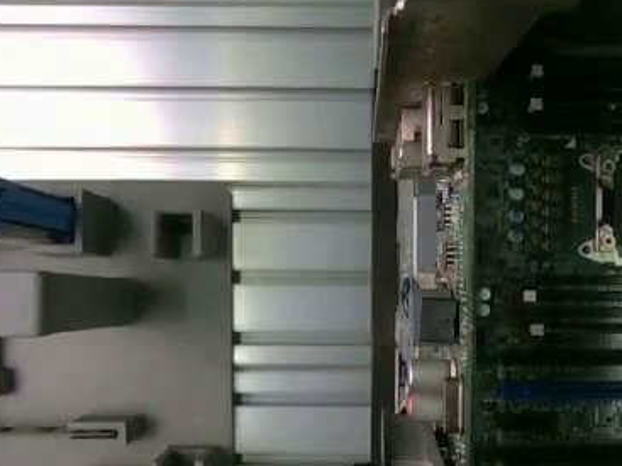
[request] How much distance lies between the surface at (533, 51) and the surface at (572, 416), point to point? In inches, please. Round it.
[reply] About 9 inches
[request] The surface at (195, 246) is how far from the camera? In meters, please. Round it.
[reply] About 0.40 meters
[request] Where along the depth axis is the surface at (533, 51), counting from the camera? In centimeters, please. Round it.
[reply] About 41 centimeters
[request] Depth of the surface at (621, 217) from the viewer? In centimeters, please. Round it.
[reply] About 40 centimeters
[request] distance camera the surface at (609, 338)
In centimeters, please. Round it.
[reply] About 40 centimeters
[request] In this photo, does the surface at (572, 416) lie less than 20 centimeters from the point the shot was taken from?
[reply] No
